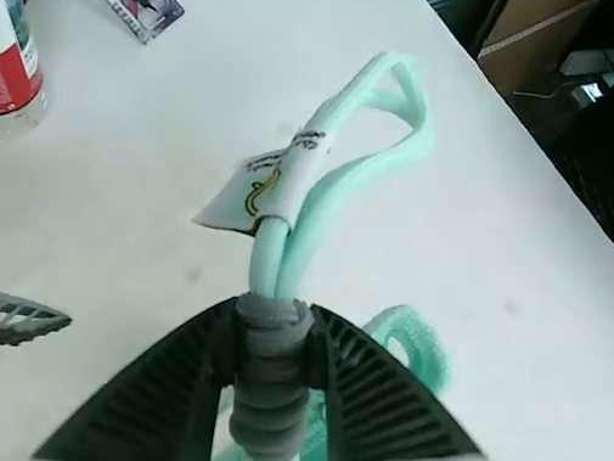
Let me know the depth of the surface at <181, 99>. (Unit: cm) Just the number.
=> 42.3
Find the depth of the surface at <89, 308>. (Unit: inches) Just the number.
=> 13.7
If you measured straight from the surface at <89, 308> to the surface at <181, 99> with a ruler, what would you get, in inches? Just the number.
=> 6.9
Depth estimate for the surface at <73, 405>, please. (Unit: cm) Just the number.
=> 32.5
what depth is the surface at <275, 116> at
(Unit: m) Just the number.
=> 0.438
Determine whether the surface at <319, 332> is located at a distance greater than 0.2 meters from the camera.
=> no
